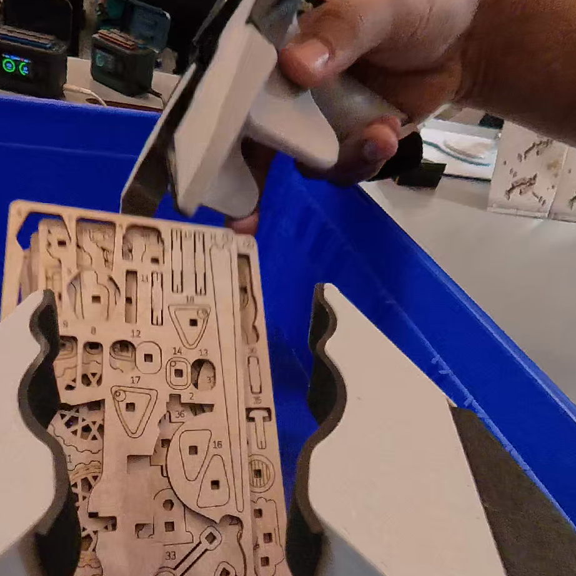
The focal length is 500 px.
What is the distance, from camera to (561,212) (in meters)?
0.678

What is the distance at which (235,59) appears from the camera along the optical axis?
175 mm

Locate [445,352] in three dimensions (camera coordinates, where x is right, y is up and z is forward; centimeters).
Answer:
(6.1, -2.9, 22.5)

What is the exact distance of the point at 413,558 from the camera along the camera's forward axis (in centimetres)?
6.7

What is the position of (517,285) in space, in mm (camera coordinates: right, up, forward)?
(193, -4, 501)

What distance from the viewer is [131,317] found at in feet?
0.561

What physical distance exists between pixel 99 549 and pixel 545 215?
25.55 inches

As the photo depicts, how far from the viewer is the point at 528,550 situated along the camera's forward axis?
0.072m

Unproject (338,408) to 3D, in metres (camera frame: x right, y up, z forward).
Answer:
(0.008, -0.023, 0.096)

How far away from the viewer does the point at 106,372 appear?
16.0 cm

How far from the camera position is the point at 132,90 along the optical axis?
631mm

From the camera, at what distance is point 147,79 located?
636mm

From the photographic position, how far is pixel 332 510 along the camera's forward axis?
72mm
